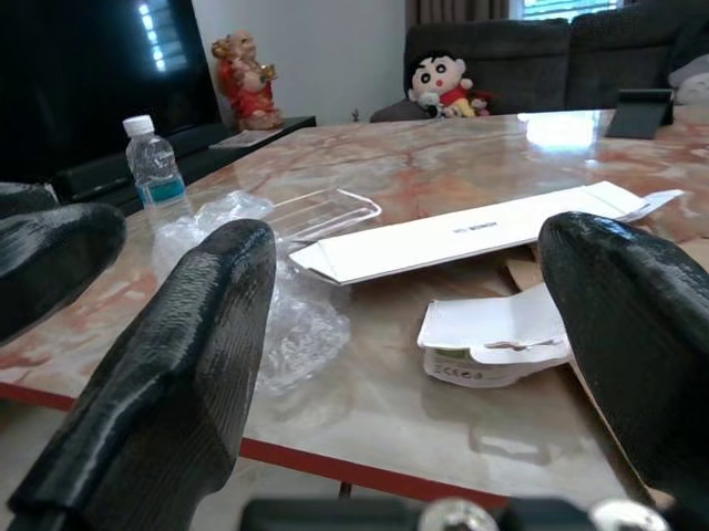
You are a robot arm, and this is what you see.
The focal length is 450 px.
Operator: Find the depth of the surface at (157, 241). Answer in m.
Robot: 0.308 metres
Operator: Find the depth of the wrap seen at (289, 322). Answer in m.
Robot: 0.284 metres
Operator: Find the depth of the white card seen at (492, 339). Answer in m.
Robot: 0.250 metres
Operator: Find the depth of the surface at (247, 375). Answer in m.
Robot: 0.077 metres
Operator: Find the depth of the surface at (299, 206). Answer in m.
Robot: 0.560 metres
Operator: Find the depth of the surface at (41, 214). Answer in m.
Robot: 0.130 metres
